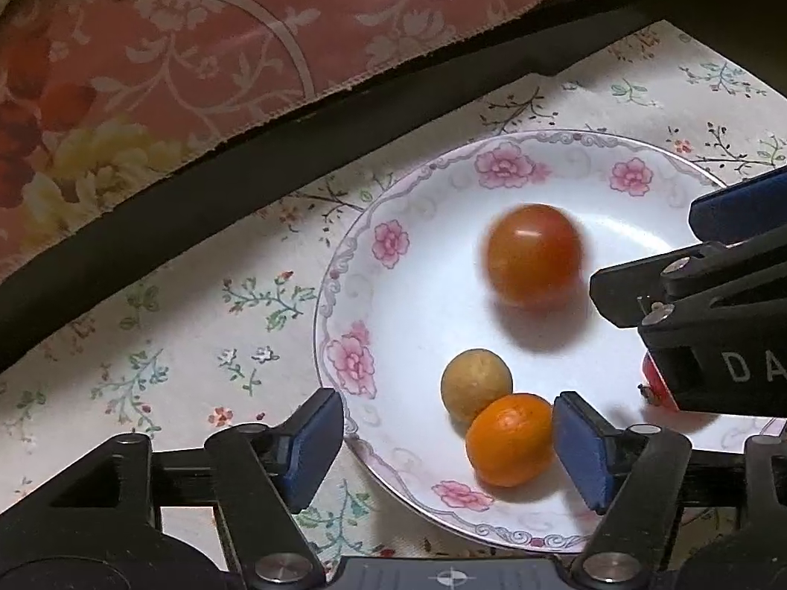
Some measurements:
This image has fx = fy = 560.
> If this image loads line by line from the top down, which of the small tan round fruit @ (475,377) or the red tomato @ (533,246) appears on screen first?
the red tomato
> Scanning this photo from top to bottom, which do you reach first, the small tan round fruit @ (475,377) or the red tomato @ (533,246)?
the red tomato
